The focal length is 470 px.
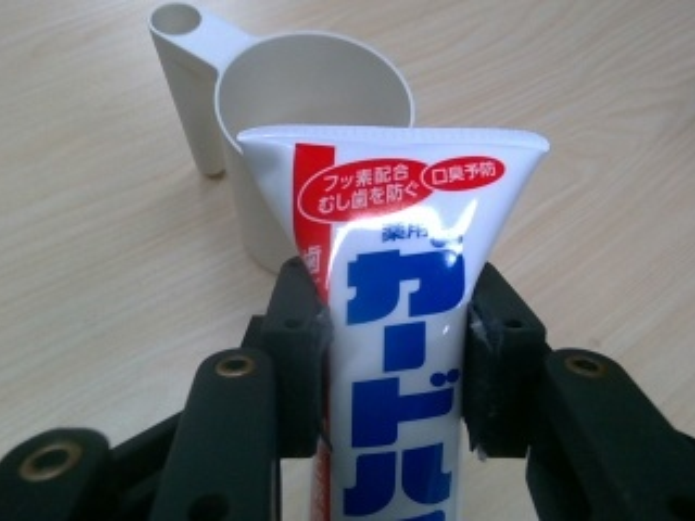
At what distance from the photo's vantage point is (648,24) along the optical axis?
0.389 m

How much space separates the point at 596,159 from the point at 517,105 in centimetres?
6.3

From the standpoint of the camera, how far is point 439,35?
0.350 meters

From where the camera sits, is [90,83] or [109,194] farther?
[90,83]

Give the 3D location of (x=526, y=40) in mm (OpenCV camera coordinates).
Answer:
(136, -168, 360)

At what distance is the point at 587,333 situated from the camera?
0.846 ft

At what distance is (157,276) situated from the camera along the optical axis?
241 mm

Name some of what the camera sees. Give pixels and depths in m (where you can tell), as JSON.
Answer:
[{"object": "white cup", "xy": [313, 120]}, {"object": "tube", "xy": [396, 315], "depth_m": 0.083}]

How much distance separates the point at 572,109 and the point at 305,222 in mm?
316

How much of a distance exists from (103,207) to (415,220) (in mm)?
227

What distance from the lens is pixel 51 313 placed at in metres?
0.226

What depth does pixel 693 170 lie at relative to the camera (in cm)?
32.4

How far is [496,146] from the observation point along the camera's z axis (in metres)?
0.081

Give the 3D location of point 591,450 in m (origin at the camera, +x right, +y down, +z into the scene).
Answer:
(0.029, 0.023, 0.056)

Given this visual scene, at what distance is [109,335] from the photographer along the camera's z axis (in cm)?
22.5

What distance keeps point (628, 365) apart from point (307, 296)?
0.236 m

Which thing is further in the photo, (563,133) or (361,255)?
(563,133)

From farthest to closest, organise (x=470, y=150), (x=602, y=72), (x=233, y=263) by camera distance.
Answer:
(x=602, y=72), (x=233, y=263), (x=470, y=150)
